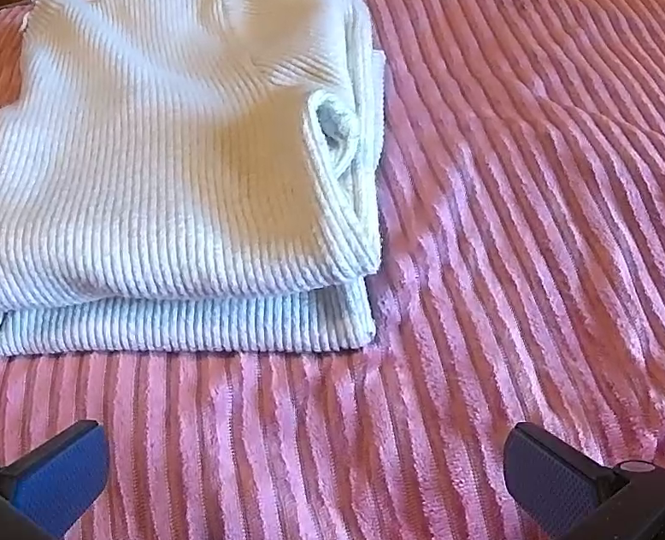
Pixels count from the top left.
The pink blanket at <638, 231> lies at roughly 11.1 in from the camera.
Out of the surface at <659, 393> and the surface at <568, 101>, the one further from the camera is the surface at <568, 101>.
Of the surface at <332, 20> and the surface at <607, 390>, the one in front from the camera's view is the surface at <607, 390>.
The surface at <568, 101> lies at a distance from the pink blanket at <638, 231> of about 4.2 in.
